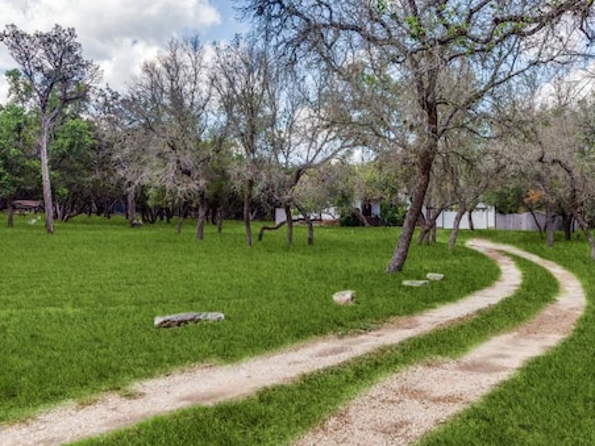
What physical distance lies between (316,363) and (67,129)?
3577cm

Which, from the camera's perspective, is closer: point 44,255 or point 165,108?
point 44,255

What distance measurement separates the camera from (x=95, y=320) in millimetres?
8566

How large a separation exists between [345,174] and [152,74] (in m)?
12.9

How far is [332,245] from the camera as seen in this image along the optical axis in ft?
82.4

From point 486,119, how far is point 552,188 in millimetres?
15047

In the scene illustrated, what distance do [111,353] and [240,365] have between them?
6.24 feet

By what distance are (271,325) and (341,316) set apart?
1473mm

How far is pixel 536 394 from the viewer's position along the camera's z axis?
5057mm

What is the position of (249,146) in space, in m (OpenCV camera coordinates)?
(-2.38, -3.84, 23.14)

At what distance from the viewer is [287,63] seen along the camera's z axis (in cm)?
1138

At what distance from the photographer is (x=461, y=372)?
234 inches

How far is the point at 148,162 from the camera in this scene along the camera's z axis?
26558 mm

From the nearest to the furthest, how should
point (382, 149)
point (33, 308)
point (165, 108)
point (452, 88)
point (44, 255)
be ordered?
point (33, 308) < point (452, 88) < point (382, 149) < point (44, 255) < point (165, 108)

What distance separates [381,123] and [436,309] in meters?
5.93

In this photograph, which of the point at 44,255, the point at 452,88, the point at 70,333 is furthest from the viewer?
the point at 44,255

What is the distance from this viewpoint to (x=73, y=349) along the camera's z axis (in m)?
6.90

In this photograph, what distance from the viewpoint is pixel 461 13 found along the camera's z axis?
7.67 metres

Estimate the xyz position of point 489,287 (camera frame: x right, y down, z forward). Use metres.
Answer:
(5.32, 1.78, 12.52)

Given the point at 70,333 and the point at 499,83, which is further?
the point at 499,83

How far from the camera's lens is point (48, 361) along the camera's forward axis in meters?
6.37

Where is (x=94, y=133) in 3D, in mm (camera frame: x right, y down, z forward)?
(-17117, -7587, 39661)

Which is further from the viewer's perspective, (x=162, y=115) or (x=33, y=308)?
(x=162, y=115)
